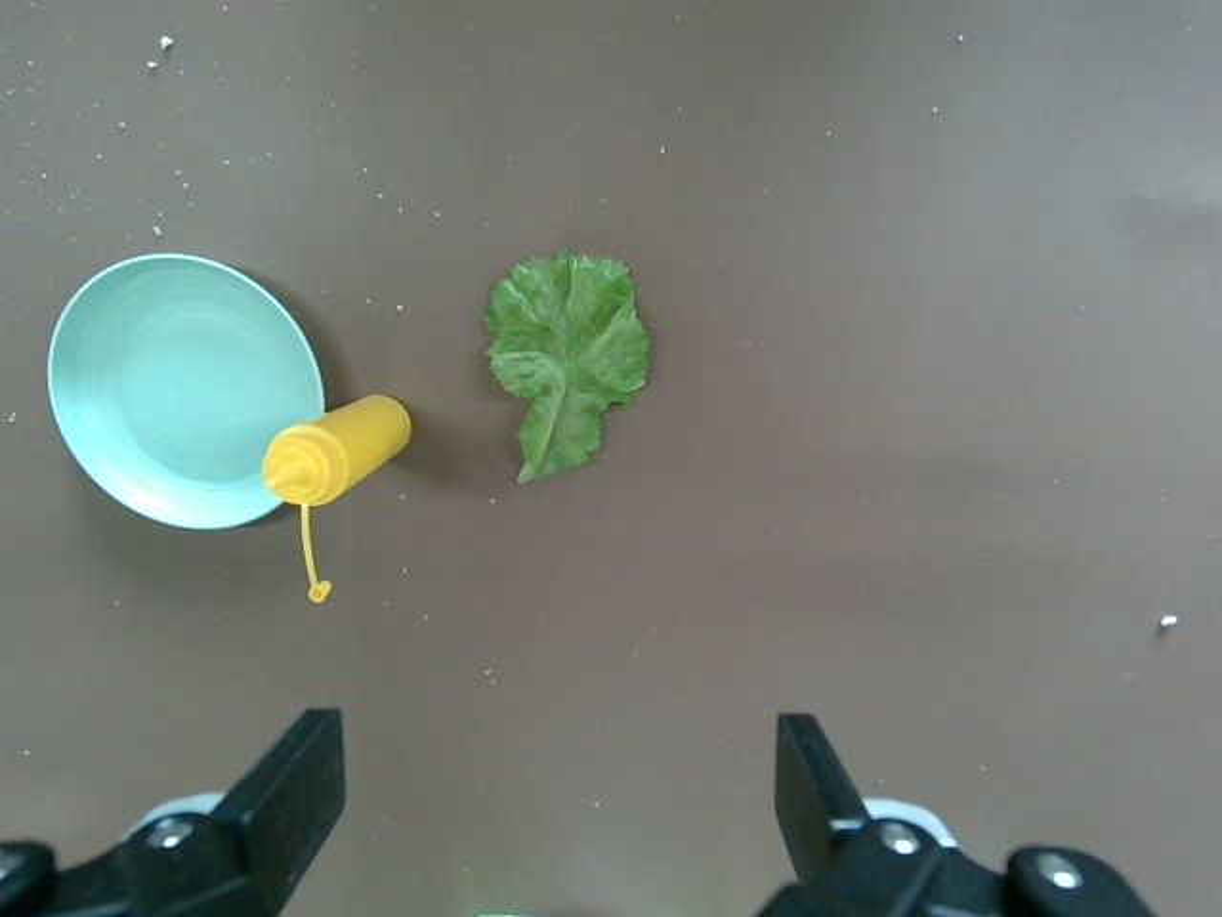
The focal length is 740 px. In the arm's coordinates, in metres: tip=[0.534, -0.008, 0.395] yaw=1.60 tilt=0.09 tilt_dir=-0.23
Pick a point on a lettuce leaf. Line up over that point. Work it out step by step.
Lettuce leaf: at (569, 342)
Spot straight below the gripper: (608, 433)
Error right in the picture ~ -0.027 m
Error up in the picture ~ 0.068 m
Picture right, in the arm's axes = (cos(yaw), sin(yaw)) = (cos(1.60), sin(1.60)) = (-0.029, 1.000)
Picture up, in the arm's axes = (-sin(yaw), cos(yaw)) = (-1.000, -0.029)
Move = error right * picture right + error up * picture up = -0.027 * (-0.029, 1.000) + 0.068 * (-1.000, -0.029) = (-0.067, -0.029) m
Target = tip + move = (0.534, -0.008) + (-0.067, -0.029) = (0.467, -0.037) m
Distance to move = sqrt((-0.067)**2 + (-0.029)**2) = 0.073 m
Lined up already (within 0.02 m)? 0.073 >= 0.02, so no
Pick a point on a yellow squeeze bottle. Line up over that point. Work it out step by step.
Yellow squeeze bottle: at (316, 459)
Spot straight below the gripper: (608, 433)
Error right in the picture ~ -0.157 m
Error up in the picture ~ 0.013 m (measured parallel to the ground, though from here the point appears below the landing spot)
Picture right, in the arm's axes = (cos(yaw), sin(yaw)) = (cos(1.60), sin(1.60)) = (-0.029, 1.000)
Picture up, in the arm's axes = (-sin(yaw), cos(yaw)) = (-1.000, -0.029)
Move = error right * picture right + error up * picture up = -0.157 * (-0.029, 1.000) + 0.013 * (-1.000, -0.029) = (-0.008, -0.157) m
Target = tip + move = (0.534, -0.008) + (-0.008, -0.157) = (0.526, -0.165) m
Distance to move = sqrt((-0.008)**2 + (-0.157)**2) = 0.157 m
Lined up already (within 0.02 m)? 0.157 >= 0.02, so no
